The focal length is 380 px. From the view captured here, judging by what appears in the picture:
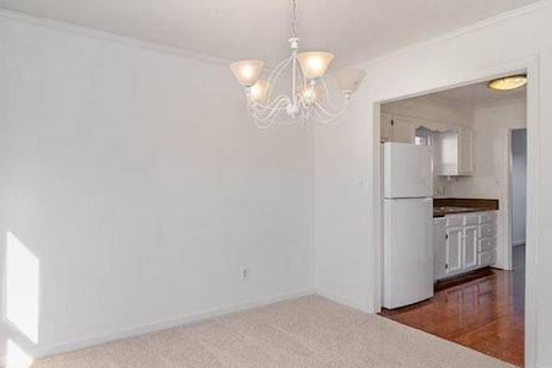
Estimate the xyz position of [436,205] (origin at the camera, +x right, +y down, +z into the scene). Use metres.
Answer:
(2.41, 0.32, 5.90)

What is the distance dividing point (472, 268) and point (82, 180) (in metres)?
4.99

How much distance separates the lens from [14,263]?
2.52m

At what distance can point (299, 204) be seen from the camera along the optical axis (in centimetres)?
419

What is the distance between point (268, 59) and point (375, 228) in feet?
6.36

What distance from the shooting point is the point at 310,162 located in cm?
431

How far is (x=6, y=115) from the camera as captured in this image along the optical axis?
250 cm

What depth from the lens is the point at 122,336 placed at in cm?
298

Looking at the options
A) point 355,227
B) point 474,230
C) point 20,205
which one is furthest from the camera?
point 474,230

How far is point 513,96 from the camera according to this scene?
5321 mm

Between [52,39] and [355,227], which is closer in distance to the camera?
[52,39]

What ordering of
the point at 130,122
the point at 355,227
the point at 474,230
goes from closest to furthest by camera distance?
the point at 130,122, the point at 355,227, the point at 474,230

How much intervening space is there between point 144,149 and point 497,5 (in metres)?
2.76

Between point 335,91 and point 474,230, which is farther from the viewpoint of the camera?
point 474,230

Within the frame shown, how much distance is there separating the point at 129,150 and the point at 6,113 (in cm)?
87

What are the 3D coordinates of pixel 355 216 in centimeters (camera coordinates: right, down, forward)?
(79, 33, 386)

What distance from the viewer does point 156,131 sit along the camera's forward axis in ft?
10.4

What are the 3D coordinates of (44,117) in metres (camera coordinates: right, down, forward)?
(-1.69, -0.49, 2.64)

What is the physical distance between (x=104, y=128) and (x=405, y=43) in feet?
8.51

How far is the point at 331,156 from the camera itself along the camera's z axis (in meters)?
4.12

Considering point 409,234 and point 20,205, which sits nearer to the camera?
point 20,205

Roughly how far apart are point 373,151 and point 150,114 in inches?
82.4

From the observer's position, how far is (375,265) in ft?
12.3
